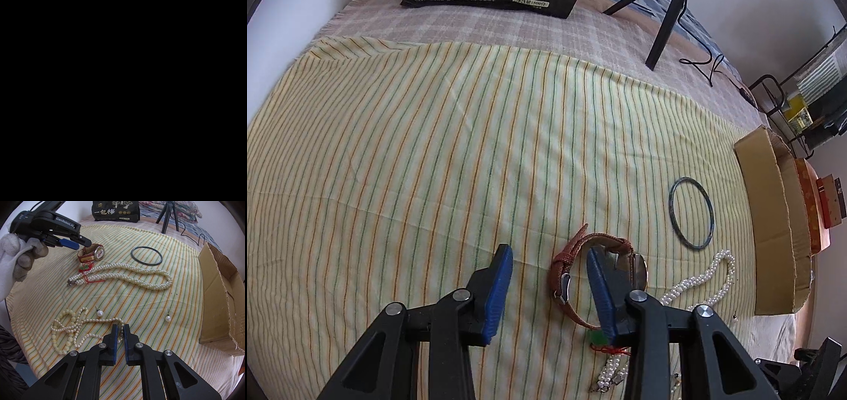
1. Let me check the distance from the surface at (153,318) to the surface at (95,246).
19.3 centimetres
2. What's the z-distance of the surface at (193,344) from the camera?
9.8 centimetres
3. Can you measure the surface at (122,266) to the surface at (193,344)?
17.4 centimetres
